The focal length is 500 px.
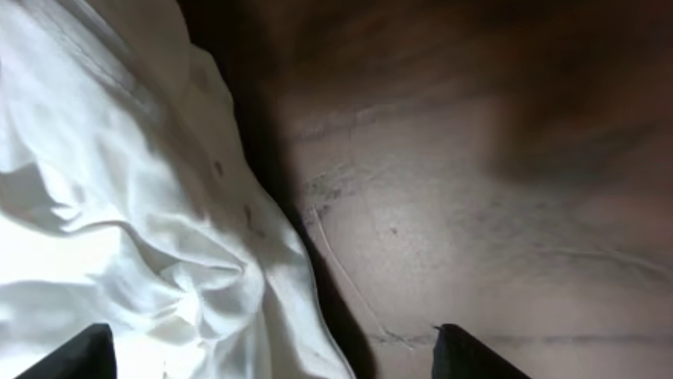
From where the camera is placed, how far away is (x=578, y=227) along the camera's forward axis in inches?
4.98

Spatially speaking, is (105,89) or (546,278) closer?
(105,89)

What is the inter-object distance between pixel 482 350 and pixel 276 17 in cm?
9.1

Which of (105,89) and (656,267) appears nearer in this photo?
(105,89)

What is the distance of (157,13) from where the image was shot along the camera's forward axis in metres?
0.111

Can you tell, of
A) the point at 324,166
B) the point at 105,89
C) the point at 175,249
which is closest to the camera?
the point at 105,89

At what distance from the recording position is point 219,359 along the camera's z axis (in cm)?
14.2

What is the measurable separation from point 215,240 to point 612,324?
0.101m

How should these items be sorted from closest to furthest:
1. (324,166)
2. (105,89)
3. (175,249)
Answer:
(105,89), (175,249), (324,166)

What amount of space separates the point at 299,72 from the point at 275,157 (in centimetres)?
2.6

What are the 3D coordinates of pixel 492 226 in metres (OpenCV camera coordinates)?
(0.039, 0.009, 0.132)

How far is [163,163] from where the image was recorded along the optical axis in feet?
0.333

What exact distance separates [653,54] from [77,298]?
0.554 feet

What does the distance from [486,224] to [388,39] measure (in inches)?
2.09

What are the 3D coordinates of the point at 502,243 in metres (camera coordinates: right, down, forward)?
(0.042, 0.014, 0.133)

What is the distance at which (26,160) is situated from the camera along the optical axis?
0.143 meters

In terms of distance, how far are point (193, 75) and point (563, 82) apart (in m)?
0.088

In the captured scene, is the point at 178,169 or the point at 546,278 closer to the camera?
the point at 178,169

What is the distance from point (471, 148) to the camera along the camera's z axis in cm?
12.6

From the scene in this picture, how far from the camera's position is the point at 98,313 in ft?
0.504

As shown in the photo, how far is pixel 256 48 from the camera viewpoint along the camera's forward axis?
0.131m

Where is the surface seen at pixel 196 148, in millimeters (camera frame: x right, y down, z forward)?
(-33, -10, 114)

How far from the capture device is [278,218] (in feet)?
0.467
